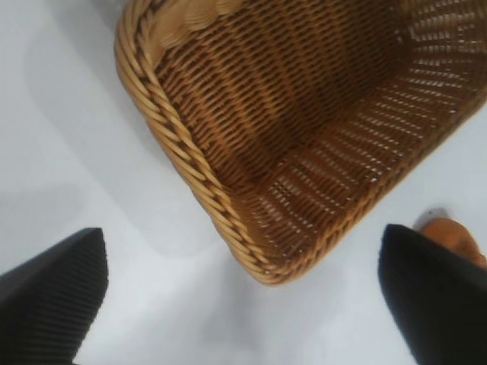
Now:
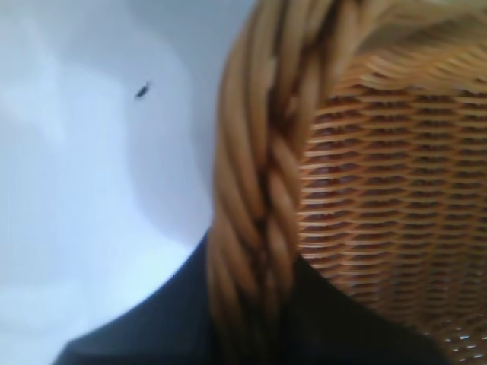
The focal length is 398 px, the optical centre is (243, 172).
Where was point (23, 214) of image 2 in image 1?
[87, 147]
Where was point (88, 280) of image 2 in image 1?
[135, 185]
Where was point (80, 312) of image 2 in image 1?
[133, 210]
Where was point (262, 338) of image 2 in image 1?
moved
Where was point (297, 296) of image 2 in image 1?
on the gripper
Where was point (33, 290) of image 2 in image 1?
[101, 201]
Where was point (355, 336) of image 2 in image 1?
on the gripper
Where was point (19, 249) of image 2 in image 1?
[88, 172]
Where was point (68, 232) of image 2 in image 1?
[117, 154]
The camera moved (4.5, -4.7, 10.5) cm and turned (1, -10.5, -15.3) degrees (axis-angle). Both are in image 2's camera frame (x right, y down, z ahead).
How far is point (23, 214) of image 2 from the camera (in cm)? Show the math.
In image 1: (87, 147)
Lens distortion: small
Corrected for the turn = (87, 147) rotated by (-1, 10.5, 15.3) degrees = (176, 126)
Disparity in x = 176 - 23 = 153 px
Pixels from centre = 176 - 243 = -67 px
Depth = (focal length * move right - pixels from centre * move ahead) / disparity = (398 * 4.5 - (-67) * 10.5) / 153 = (1791 - (-703.5)) / 153 = 2494.5 / 153 = 16.3 cm
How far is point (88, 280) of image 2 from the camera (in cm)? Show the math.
In image 1: (135, 185)
Lens distortion: small
Corrected for the turn = (135, 185) rotated by (-1, 10.5, 15.3) degrees = (209, 173)
Disparity in x = 209 - 88 = 121 px
Pixels from centre = 209 - 243 = -34 px
Depth = (focal length * move right - pixels from centre * move ahead) / disparity = (398 * 4.5 - (-34) * 10.5) / 121 = (1791 - (-357)) / 121 = 2148 / 121 = 17.8 cm
